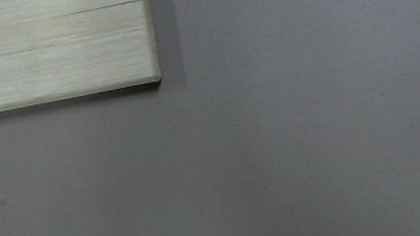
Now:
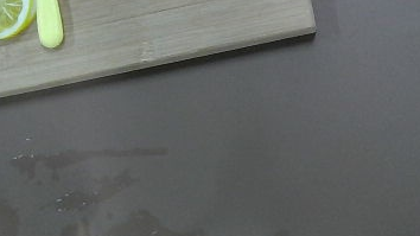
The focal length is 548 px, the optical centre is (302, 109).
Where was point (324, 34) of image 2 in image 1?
[170, 82]
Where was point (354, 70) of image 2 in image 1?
[198, 120]
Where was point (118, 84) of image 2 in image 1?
out of view
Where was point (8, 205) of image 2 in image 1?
out of view
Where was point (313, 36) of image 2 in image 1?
[158, 84]
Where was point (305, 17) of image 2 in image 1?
[146, 66]
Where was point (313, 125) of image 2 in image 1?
[156, 176]
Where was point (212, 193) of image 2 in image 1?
out of view
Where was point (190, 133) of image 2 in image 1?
[30, 184]
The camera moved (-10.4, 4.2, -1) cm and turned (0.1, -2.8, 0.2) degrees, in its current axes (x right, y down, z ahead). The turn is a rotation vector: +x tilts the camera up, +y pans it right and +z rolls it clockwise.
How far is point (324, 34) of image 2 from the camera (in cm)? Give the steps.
Match in image 1: (170, 82)
Lens distortion: small
Corrected for the turn = (170, 82) rotated by (-0.1, 2.8, -0.2) degrees = (198, 84)
Shift in x = 198 - 324 = -126 px
Pixels from centre = 198 - 302 = -104 px
Depth = (focal length * move right - pixels from centre * move ahead) / shift = (548 * (-10.4) - (-104) * (-1)) / (-126) = (-5699.2 - 104) / (-126) = -5803.2 / (-126) = 46.1 cm
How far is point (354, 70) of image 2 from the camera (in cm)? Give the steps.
Match in image 1: (198, 120)
Lens distortion: small
Corrected for the turn = (198, 120) rotated by (-0.1, 2.8, -0.2) degrees = (226, 121)
Shift in x = 226 - 354 = -128 px
Pixels from centre = 226 - 302 = -76 px
Depth = (focal length * move right - pixels from centre * move ahead) / shift = (548 * (-10.4) - (-76) * (-1)) / (-128) = (-5699.2 - 76) / (-128) = -5775.2 / (-128) = 45.1 cm
